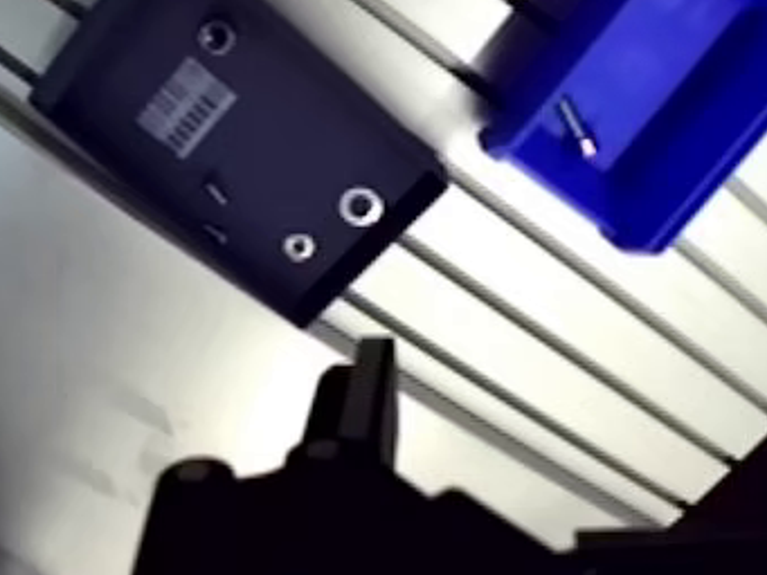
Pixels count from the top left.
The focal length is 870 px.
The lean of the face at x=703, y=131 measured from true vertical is 6 degrees.
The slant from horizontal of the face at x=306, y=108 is 1 degree.
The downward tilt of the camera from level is 64 degrees.
